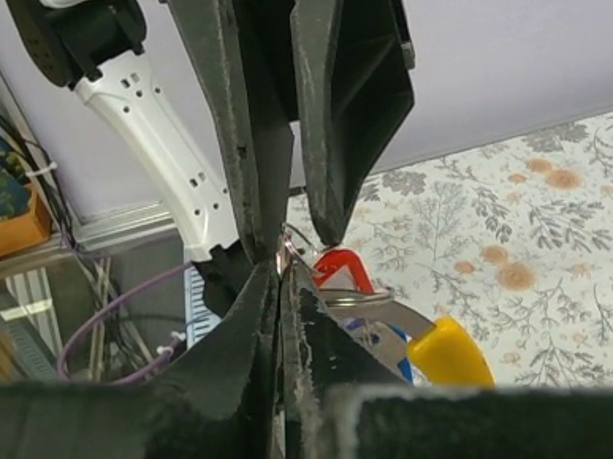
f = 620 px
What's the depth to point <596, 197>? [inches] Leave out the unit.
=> 29.4
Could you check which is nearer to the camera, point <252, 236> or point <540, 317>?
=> point <252, 236>
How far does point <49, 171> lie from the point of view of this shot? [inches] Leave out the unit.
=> 32.6
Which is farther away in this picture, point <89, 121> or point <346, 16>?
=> point <89, 121>
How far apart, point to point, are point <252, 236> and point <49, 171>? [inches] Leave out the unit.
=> 29.3
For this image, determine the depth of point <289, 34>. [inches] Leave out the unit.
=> 7.8
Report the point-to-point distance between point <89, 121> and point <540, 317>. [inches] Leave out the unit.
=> 23.5
